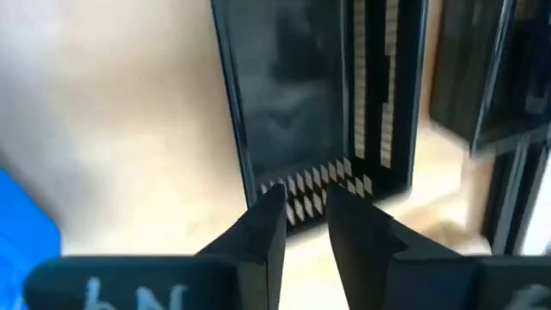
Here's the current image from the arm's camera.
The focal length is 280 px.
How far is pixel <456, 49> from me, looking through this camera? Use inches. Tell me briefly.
Pixel <456, 49> sits 8.9 inches from the camera.

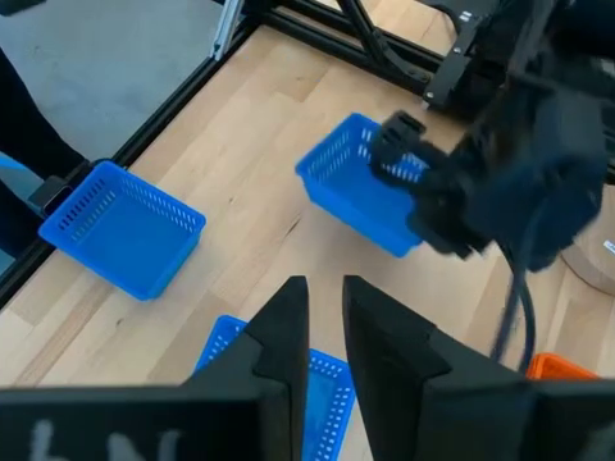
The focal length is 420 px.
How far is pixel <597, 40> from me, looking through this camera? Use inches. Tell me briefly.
Pixel <597, 40> sits 9.4 inches from the camera.

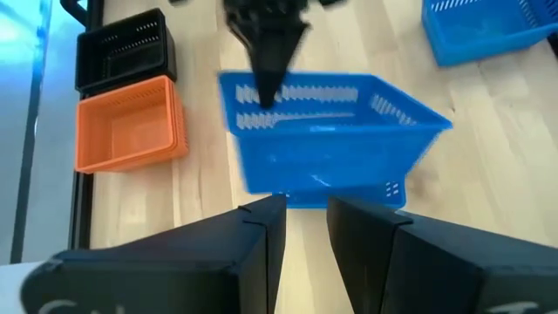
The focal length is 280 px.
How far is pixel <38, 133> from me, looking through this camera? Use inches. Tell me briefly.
Pixel <38, 133> sits 69.0 inches from the camera.

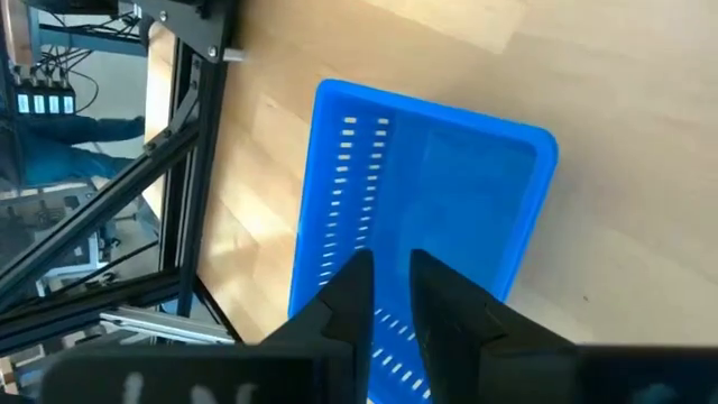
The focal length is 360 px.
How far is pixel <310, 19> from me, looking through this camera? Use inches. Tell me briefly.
Pixel <310, 19> sits 10.4 inches from the camera.

